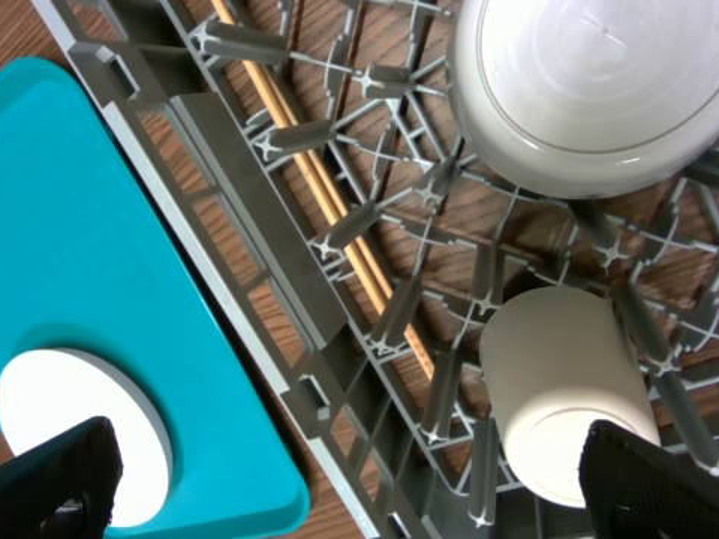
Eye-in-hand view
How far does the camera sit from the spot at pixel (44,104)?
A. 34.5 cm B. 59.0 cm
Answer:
A. 34.5 cm
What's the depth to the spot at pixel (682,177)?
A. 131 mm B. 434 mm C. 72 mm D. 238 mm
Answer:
D. 238 mm
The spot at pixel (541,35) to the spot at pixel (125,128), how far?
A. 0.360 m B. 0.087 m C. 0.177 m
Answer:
C. 0.177 m
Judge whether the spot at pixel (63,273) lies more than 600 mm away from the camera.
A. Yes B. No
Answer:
B. No
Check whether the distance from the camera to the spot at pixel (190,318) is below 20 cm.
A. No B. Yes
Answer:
A. No
